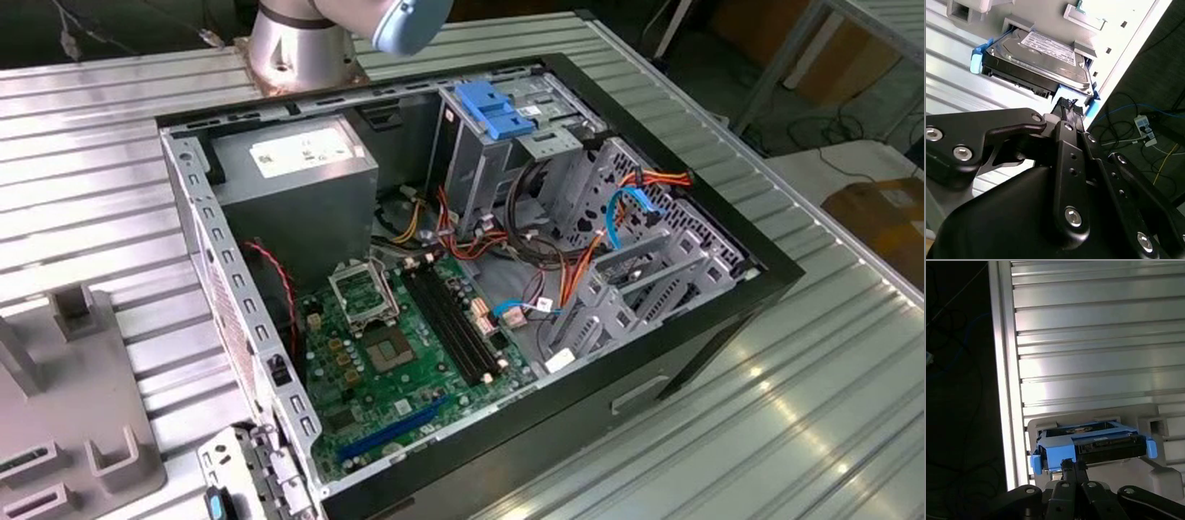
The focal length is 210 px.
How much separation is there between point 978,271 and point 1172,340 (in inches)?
47.42

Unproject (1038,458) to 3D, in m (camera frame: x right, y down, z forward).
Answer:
(-0.015, 0.059, 0.185)

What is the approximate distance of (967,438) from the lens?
1150 mm

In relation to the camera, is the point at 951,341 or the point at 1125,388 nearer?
the point at 1125,388

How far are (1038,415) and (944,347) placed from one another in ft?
3.417

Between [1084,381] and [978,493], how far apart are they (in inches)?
42.60

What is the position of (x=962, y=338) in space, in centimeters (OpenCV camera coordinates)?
(-50.8, -28.6, 117.6)

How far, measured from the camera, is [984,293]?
1.196m

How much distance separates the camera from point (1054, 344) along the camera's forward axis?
0.352 m

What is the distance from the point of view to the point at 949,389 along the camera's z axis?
1.157 metres

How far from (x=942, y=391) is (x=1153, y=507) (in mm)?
1248

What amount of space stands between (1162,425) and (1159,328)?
6.48 inches

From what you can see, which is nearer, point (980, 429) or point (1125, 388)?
point (1125, 388)

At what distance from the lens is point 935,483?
113.6 cm

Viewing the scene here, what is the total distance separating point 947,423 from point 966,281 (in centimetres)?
79.2

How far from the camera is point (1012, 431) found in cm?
34.8

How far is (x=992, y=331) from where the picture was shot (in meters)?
1.187

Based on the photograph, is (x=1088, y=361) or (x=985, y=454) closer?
(x=1088, y=361)

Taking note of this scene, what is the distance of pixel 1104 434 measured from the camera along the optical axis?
219 millimetres

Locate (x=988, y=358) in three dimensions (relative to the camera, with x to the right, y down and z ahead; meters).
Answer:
(-0.369, -0.173, 1.178)

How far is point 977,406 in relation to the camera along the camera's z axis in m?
1.160
